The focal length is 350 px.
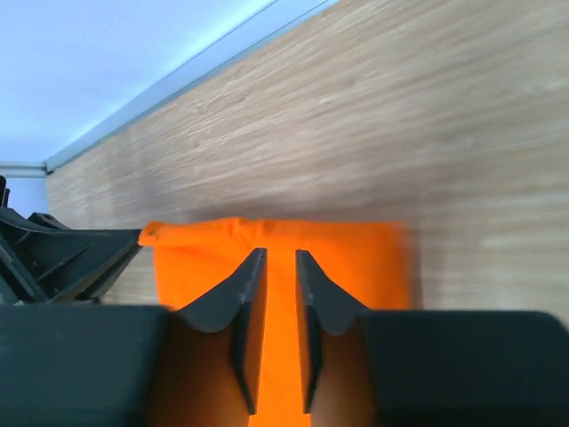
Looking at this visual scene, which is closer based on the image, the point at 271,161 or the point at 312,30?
the point at 312,30

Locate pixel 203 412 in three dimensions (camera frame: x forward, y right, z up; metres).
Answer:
(0.052, -0.013, -0.030)

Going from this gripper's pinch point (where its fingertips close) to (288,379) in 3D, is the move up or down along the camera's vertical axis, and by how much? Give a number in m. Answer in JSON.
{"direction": "down", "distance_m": 0.099}

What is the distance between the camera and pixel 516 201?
0.158 meters

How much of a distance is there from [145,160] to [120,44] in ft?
0.415

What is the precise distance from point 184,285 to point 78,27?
0.694ft

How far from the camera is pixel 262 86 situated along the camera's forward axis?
25.7 centimetres

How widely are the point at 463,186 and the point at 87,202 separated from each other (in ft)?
1.646

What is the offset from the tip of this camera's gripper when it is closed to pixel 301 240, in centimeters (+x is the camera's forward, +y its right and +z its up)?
(6.8, 1.3, 0.1)

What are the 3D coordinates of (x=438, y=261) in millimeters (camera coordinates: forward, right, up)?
(184, 81, -26)

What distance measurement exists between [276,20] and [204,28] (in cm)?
6.2

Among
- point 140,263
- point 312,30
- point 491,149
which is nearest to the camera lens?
point 491,149

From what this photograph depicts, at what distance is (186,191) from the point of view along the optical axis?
334 millimetres

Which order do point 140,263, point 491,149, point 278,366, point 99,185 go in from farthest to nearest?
1. point 99,185
2. point 140,263
3. point 278,366
4. point 491,149

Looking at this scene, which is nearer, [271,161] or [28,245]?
[271,161]

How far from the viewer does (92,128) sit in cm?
47.9

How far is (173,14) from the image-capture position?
0.250 m

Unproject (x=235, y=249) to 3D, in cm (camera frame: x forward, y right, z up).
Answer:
(25.6, -3.7, -2.7)

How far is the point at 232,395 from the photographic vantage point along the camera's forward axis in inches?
2.64

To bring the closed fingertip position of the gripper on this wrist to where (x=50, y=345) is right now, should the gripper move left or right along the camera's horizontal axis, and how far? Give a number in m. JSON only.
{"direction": "left", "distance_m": 0.019}

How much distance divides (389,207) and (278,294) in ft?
0.309

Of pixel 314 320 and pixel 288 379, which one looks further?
pixel 288 379

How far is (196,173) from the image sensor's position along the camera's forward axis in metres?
0.320

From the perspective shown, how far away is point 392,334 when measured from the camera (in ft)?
0.108

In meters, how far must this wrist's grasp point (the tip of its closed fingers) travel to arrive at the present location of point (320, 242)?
0.067

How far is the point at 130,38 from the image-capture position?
27.8 cm
